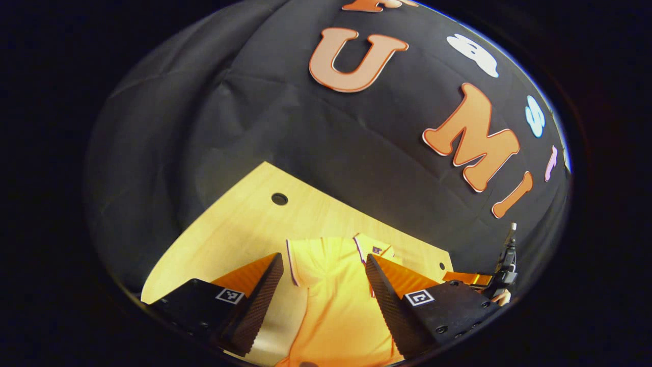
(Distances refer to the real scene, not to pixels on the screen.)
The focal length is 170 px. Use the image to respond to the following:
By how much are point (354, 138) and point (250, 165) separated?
46.0cm

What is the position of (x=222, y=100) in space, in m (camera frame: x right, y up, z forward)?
(-0.402, 0.382, 0.448)

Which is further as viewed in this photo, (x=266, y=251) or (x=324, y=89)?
(x=324, y=89)

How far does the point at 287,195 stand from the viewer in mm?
566

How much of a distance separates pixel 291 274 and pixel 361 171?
1.462 ft

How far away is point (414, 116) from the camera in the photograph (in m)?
0.396

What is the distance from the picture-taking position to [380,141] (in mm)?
488

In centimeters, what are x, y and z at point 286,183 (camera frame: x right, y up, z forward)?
(-15.7, 1.7, 61.3)

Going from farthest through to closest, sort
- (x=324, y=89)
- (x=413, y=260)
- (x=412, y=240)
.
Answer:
(x=412, y=240) > (x=413, y=260) > (x=324, y=89)

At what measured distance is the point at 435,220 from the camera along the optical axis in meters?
0.571

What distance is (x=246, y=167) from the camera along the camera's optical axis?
663 mm

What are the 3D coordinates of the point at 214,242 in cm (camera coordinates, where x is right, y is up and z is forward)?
(-27.4, -15.4, 30.8)

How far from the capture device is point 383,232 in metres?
0.626

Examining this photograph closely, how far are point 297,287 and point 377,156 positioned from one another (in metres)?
0.505

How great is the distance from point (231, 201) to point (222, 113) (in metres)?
0.403

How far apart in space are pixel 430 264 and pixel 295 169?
792mm

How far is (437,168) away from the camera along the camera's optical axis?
44.7cm

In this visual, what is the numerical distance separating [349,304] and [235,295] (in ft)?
1.307

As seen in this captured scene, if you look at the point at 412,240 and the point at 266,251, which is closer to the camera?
the point at 266,251

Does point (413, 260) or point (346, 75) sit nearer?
point (346, 75)

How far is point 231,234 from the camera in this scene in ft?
1.164

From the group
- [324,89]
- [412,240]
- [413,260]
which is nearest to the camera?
[324,89]

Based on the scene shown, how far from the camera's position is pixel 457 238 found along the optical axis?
0.606 metres
